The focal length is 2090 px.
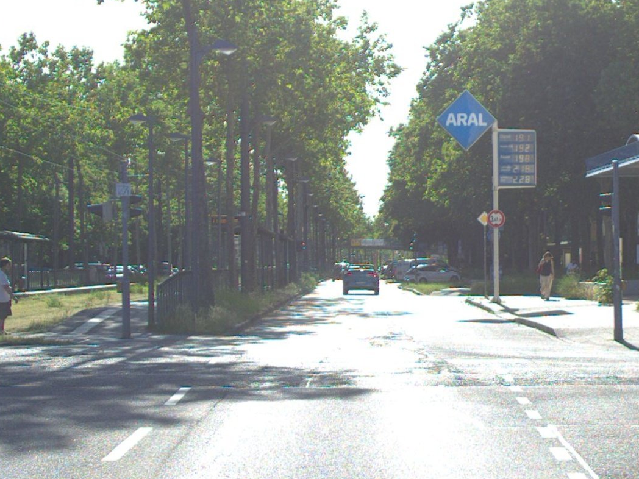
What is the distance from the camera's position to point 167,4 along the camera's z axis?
62692 millimetres

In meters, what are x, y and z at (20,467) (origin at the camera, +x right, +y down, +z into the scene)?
(-2.14, 1.62, 15.04)

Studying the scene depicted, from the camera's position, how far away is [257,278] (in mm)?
61365

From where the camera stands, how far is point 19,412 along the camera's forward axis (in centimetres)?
2033

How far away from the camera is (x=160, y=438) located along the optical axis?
1742 cm

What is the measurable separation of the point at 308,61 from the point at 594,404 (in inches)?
1608

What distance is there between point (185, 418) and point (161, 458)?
397 centimetres

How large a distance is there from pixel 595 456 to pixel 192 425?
442 cm

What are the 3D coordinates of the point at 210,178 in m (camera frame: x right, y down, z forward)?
(-2.33, -1.28, 44.81)

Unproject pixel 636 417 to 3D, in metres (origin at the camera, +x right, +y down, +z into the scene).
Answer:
(2.98, 1.67, 19.56)

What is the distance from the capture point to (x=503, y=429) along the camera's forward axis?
59.8ft

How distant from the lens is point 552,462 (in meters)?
15.3

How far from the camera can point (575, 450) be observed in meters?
16.3

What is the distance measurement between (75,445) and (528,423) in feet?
14.2

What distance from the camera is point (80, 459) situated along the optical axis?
51.5 feet

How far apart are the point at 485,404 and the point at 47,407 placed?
4.44 meters

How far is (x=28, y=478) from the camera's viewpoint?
14.3 metres
